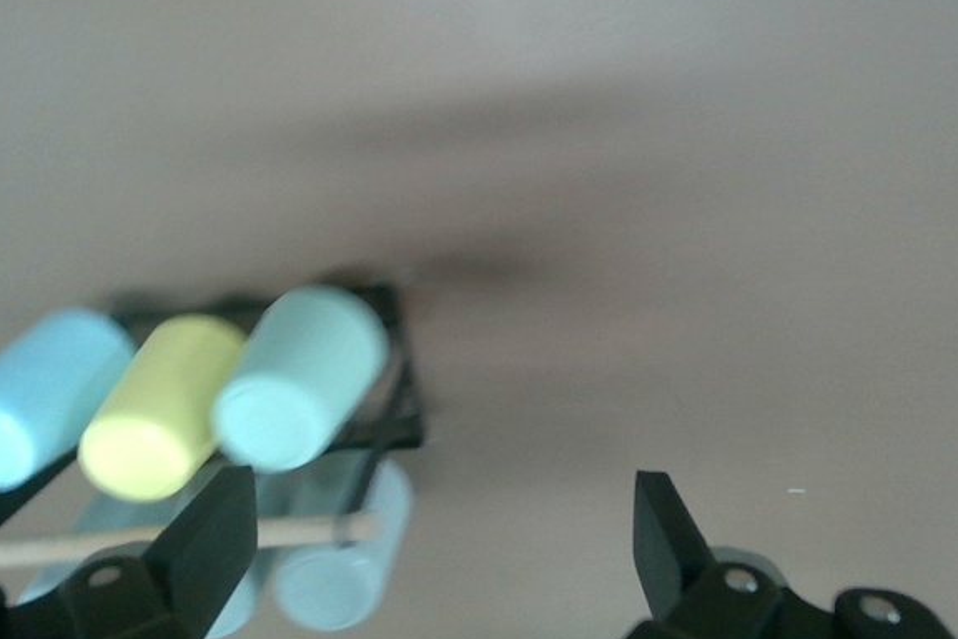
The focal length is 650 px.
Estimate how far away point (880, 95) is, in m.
0.408
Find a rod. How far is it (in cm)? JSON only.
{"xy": [303, 531], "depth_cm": 32.4}
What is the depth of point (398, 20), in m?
0.406
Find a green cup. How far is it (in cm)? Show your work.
Pixel: (298, 375)
Edges: (246, 346), (351, 416)
Size in the image = √((351 - 246)² + (416 - 346)²) = 126 px
Physical size ≈ 6.9 cm
Depth = focal length × physical size / size in the image = 650 × 6.9 / 126 = 35.6 cm
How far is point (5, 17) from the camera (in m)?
0.416
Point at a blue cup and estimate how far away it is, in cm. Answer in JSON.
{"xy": [32, 398], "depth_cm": 34.3}
